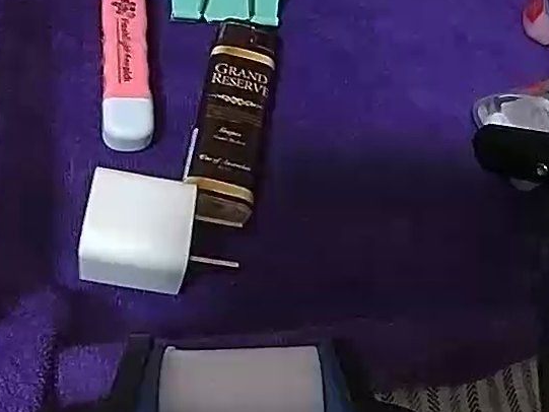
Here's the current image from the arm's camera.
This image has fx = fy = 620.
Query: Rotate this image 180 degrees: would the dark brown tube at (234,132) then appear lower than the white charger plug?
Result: yes
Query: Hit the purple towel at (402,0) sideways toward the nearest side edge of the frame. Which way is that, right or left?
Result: right
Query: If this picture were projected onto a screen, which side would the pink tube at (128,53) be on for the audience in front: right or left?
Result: left
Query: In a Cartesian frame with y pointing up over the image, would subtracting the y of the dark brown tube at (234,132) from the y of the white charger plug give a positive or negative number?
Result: negative
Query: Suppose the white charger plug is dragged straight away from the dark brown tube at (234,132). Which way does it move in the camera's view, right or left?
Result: left
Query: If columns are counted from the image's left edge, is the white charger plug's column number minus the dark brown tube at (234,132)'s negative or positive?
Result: negative
